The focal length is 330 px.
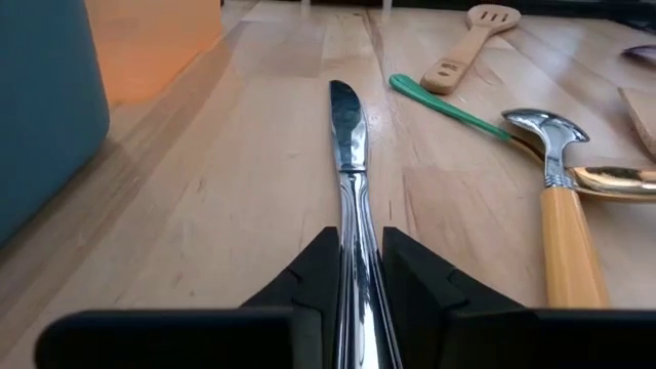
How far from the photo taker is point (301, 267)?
7.7cm

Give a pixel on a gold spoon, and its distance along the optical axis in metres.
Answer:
[621,181], 0.152 metres

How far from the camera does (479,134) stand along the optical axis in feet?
0.707

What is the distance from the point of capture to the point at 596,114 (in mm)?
240

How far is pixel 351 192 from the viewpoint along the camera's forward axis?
0.157 m

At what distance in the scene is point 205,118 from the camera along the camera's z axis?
21.5cm

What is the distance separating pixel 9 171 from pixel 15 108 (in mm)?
23

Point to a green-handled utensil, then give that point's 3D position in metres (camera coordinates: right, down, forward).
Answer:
(446, 107), at (0.082, -0.057, 0.235)

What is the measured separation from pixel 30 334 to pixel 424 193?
0.532ft

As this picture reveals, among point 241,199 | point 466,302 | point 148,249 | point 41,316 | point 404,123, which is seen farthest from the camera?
point 404,123

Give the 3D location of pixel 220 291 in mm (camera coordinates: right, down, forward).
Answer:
(-40, 38, 120)

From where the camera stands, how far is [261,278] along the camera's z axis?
0.407 ft

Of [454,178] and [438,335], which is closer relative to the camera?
[438,335]

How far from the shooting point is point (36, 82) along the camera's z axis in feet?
0.404

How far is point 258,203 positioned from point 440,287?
4.21 inches

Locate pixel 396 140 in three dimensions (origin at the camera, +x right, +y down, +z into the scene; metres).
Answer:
(0.040, -0.029, 0.205)

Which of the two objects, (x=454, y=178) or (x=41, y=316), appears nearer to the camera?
(x=41, y=316)

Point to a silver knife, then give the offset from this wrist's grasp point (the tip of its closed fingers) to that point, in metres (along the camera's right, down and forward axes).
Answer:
[349, 174], offset (-0.001, -0.025, 0.058)

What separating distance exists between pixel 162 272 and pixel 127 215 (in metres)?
0.040

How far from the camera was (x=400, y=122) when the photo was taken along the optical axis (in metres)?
0.223
